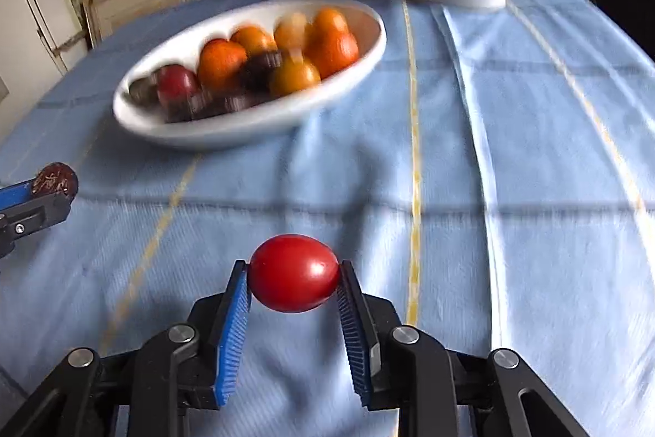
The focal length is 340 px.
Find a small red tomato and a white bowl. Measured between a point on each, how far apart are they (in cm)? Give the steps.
Small red tomato: pixel (293, 270), depth ≈ 11.0 cm
White bowl: pixel (235, 129), depth ≈ 21.0 cm
Gap across the image ≈ 7.3 cm
Depth gap = 21.0 − 11.0 = 10.0 cm
Total distance = √(gap across the image² + depth gap²) = √(7.3² + 10.0²) = 12.4 cm
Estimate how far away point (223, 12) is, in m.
0.516
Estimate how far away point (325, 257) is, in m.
0.115
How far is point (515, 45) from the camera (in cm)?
27.3
